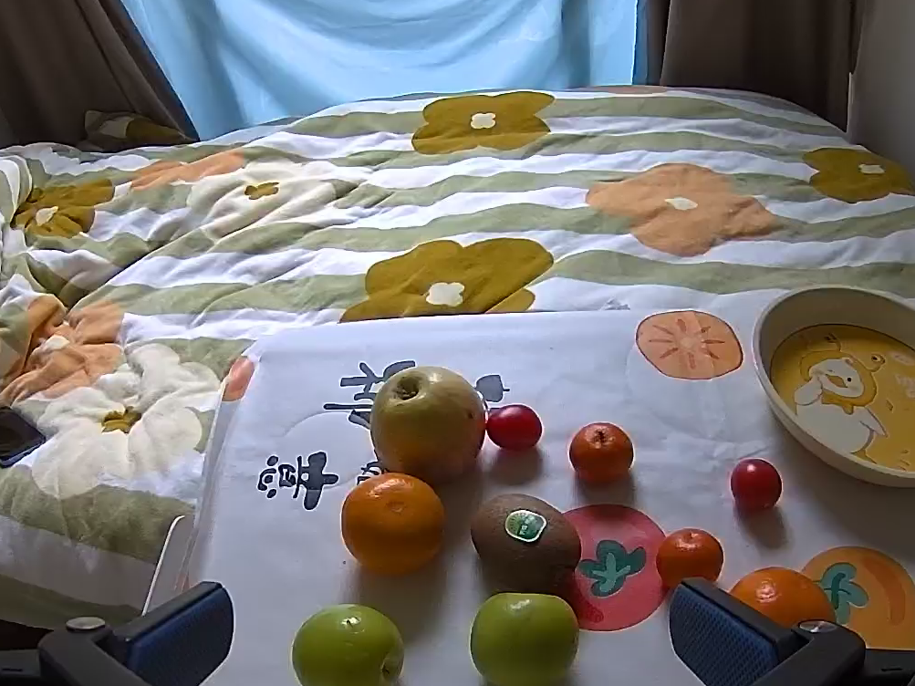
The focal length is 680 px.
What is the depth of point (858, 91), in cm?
127.1
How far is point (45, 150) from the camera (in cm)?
129.0
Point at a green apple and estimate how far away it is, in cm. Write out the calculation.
Position in the image: (348, 646)
Edge pixels: (292, 656), (402, 656)
Size in pixels = 402 - 292 = 110 px
Actual size ~ 5.4 cm
Distance from the camera = focal length * actual size / size in pixels = 680 * 5.4 / 110 = 33.4 cm
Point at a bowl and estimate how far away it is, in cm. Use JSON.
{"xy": [860, 395], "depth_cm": 43.5}
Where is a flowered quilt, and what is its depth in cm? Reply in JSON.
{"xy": [89, 292], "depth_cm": 102.5}
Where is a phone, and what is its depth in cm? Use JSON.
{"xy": [4, 431], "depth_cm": 80.5}
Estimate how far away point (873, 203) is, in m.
0.929
